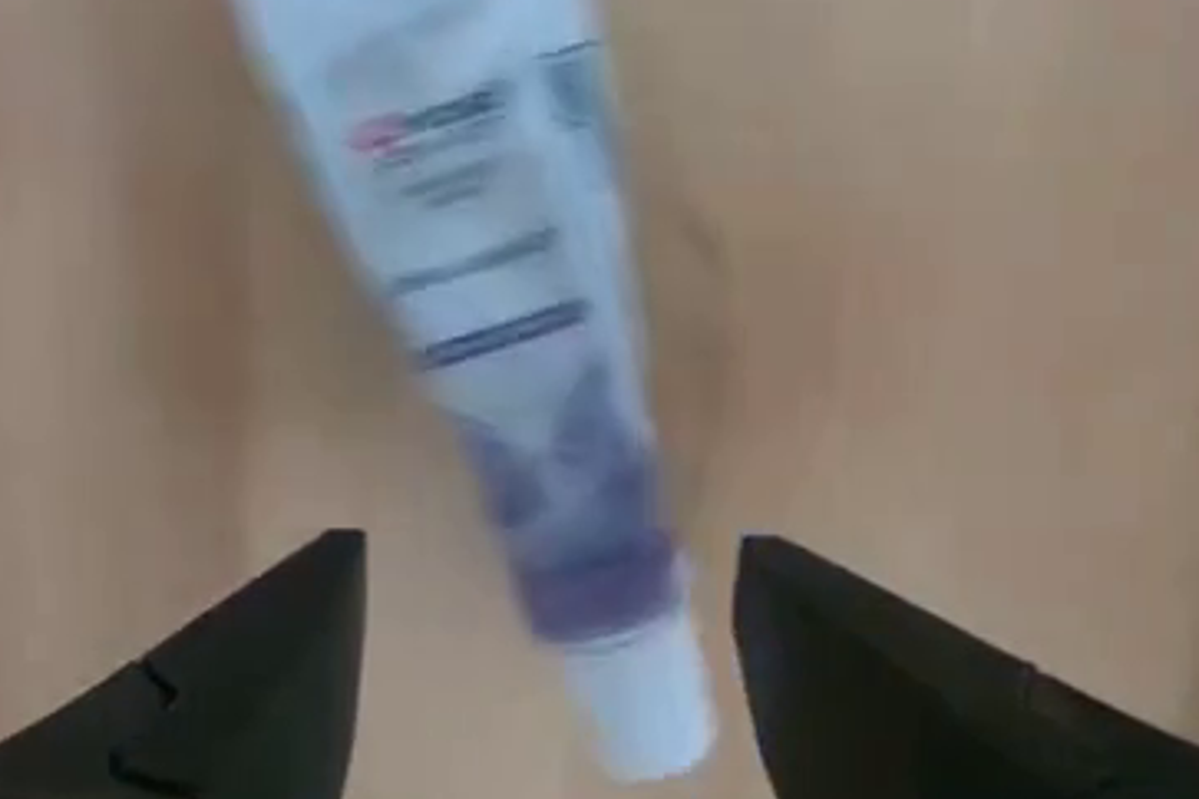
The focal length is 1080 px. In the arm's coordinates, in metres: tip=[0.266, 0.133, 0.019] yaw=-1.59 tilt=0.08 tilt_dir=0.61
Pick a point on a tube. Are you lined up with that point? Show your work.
Tube: at (417, 21)
Spot straight below the gripper: (571, 533)
Offset right in the picture ≈ -0.017 m
Offset up in the picture ≈ 0.054 m
Picture right, in the arm's axes = (cos(yaw), sin(yaw)) = (cos(-1.59), sin(-1.59)) = (-0.019, -1.000)
Picture up, in the arm's axes = (-sin(yaw), cos(yaw)) = (1.000, -0.019)
Move = offset right × picture right + offset up × picture up = -0.017 × (-0.019, -1.000) + 0.054 × (1.000, -0.019) = (0.054, 0.016) m
Goal = tip + move = (0.266, 0.133) + (0.054, 0.016) = (0.320, 0.149) m
Distance to move = √(0.054² + 0.016²) = 0.056 m
Lined up (within 0.02 m)? 0.056 ≥ 0.02, so no
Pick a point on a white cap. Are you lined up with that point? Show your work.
White cap: at (635, 675)
Spot straight below the gripper: (571, 533)
Offset right in the picture ≈ 0.008 m
Offset up in the picture ≈ -0.017 m
Picture right, in the arm's axes = (cos(yaw), sin(yaw)) = (cos(-1.59), sin(-1.59)) = (-0.019, -1.000)
Picture up, in the arm's axes = (-sin(yaw), cos(yaw)) = (1.000, -0.019)
Move = offset right × picture right + offset up × picture up = 0.008 × (-0.019, -1.000) + (-0.017) × (1.000, -0.019) = (-0.017, -0.008) m
Goal = tip + move = (0.266, 0.133) + (-0.017, -0.008) = (0.249, 0.125) m
Distance to move = √((-0.017)² + (-0.008)²) = 0.019 m
Lined up (within 0.02 m)? 0.019 < 0.02, so yes
